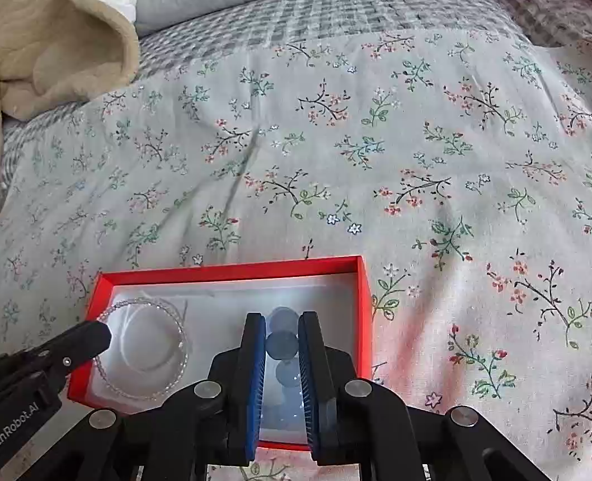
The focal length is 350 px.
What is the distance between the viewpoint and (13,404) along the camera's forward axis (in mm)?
86

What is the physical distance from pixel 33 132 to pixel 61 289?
0.465m

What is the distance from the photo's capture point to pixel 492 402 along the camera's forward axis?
156mm

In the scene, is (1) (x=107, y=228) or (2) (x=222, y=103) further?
(2) (x=222, y=103)

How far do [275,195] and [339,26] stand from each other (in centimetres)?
26.0

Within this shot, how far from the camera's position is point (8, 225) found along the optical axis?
0.430 meters

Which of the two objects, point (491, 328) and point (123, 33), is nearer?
point (491, 328)

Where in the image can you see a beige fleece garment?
(24, 27)

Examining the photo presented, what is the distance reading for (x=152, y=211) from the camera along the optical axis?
0.325m

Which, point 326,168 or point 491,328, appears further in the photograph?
point 326,168

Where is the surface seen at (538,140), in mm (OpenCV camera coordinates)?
(227, -92, 254)

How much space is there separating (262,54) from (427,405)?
0.383m

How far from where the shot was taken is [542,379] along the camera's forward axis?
0.498 feet

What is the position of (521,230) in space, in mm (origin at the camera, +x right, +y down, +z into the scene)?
(155, -6, 201)

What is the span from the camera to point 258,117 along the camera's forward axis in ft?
1.175

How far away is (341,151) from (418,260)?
0.133 meters

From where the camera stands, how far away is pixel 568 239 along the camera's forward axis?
186 millimetres

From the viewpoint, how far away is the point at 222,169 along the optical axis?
337 mm
